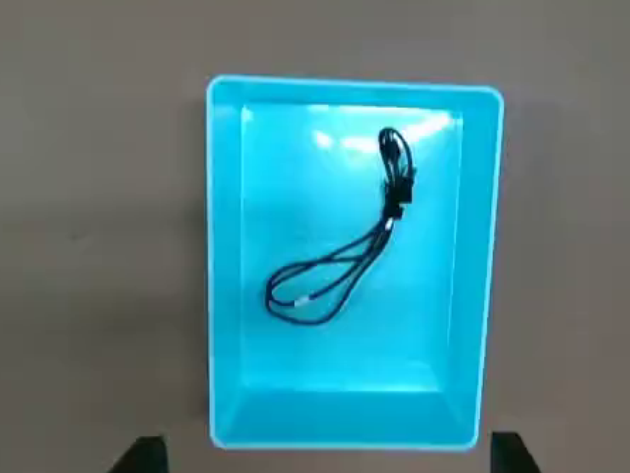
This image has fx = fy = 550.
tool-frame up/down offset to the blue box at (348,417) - down by 15.8 centimetres
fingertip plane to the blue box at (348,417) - 37.0 centimetres
